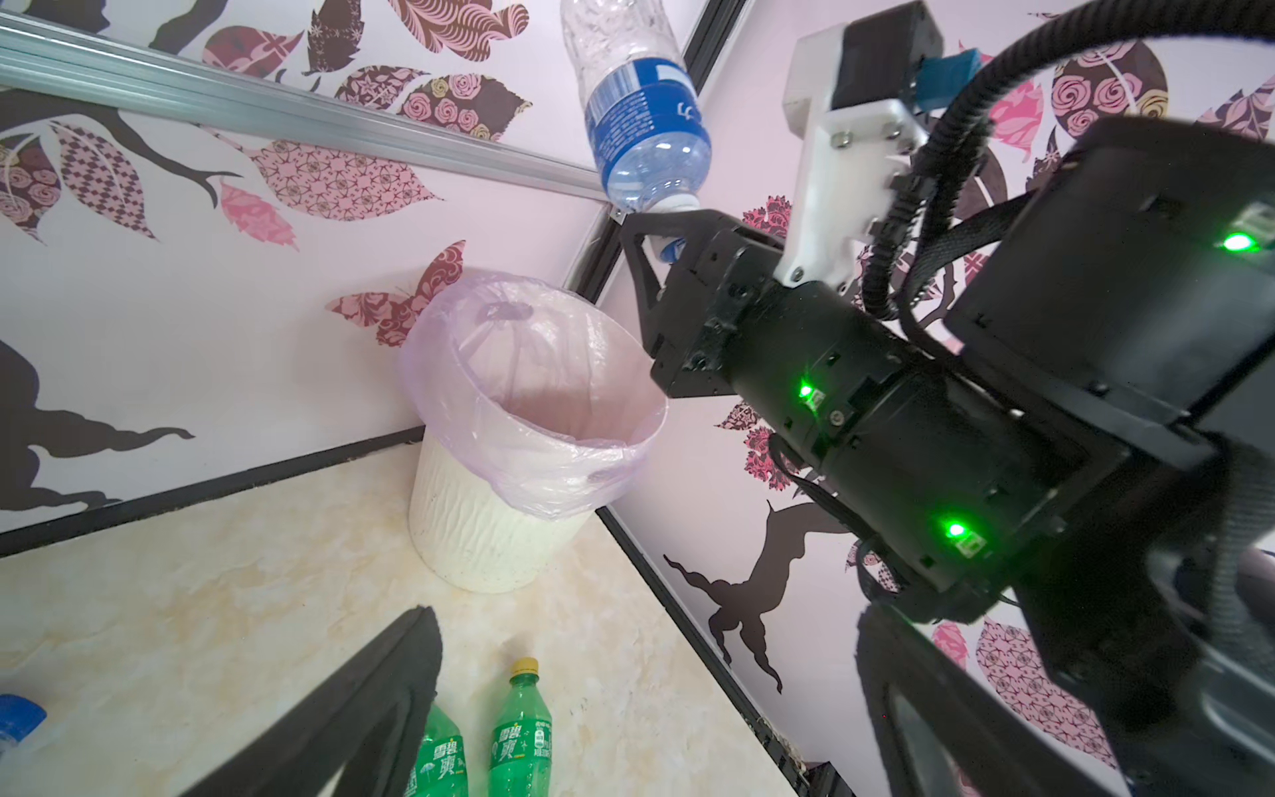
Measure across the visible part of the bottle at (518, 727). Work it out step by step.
Actual size ≈ 5.6 cm
Opposite edges: (495, 726), (551, 729)
Apparent size = √((551 - 495)² + (729 - 726)²) = 56 px
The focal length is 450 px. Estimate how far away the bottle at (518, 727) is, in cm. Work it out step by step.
Distance = focal length · actual size / apparent size = 450 · 5.6 / 56 = 45.0 cm
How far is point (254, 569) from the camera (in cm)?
47.7
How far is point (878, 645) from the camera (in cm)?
8.7
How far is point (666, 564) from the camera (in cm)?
77.7
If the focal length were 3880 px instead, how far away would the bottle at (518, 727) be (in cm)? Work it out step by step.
Distance = focal length · actual size / apparent size = 3880 · 5.6 / 56 = 388.0 cm
